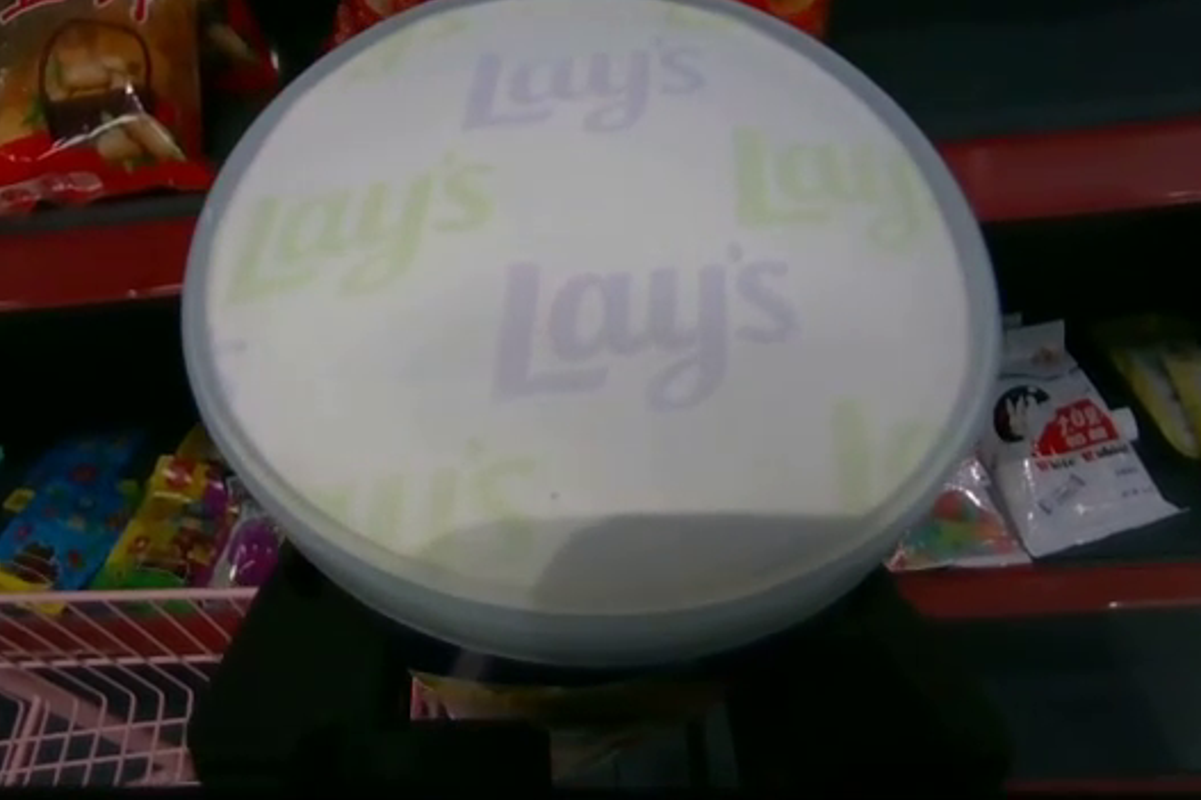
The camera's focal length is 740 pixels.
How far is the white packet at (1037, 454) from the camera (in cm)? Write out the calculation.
Real span ~ 13.0 cm
Edges: (993, 482), (1108, 411)
Span in pixels = sqrt((1108 - 993)**2 + (482 - 411)**2) = 135 px
Depth = focal length * real span / span in pixels = 740 * 13.0 / 135 = 71.3 cm
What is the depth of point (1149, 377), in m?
0.74
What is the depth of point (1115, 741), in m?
0.90
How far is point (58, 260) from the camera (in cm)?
40.7
